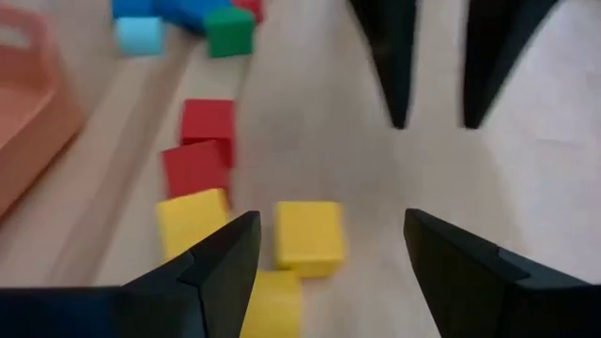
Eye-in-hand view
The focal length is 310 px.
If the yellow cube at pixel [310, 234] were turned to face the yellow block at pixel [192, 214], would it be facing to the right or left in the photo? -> Left
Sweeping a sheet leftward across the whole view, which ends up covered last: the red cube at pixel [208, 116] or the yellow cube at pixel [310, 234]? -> The red cube
